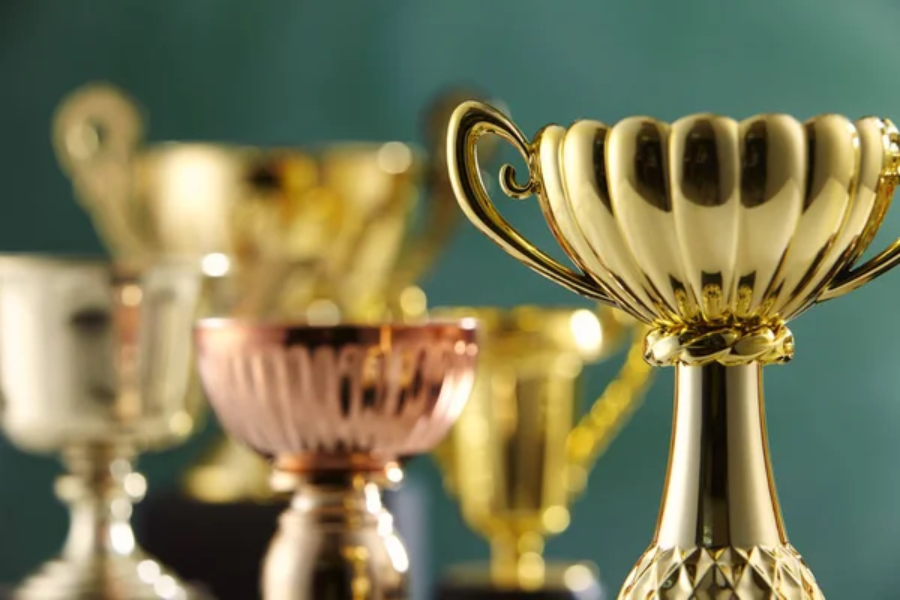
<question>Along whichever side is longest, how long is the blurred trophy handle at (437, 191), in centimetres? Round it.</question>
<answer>10</answer>
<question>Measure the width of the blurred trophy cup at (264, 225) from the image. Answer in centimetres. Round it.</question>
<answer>18</answer>
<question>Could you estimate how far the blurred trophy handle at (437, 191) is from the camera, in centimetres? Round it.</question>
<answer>120</answer>
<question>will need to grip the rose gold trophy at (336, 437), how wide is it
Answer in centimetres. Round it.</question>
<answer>8</answer>
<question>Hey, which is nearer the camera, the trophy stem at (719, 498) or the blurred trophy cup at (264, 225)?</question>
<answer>trophy stem</answer>
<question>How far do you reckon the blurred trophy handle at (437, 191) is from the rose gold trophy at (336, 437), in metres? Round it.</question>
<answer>0.46</answer>
